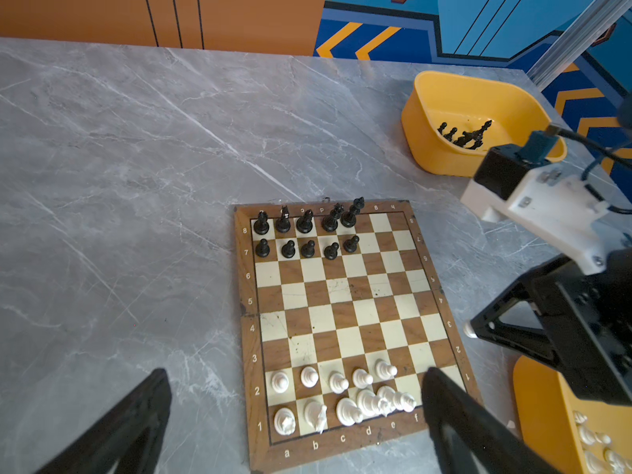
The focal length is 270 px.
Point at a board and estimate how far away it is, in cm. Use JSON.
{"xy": [347, 311], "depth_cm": 28.7}
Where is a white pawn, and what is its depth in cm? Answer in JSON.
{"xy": [360, 377], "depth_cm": 25.3}
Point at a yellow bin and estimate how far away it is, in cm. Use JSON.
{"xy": [463, 101], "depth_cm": 48.2}
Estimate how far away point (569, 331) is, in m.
0.145
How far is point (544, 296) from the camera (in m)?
0.152
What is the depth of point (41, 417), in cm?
21.8
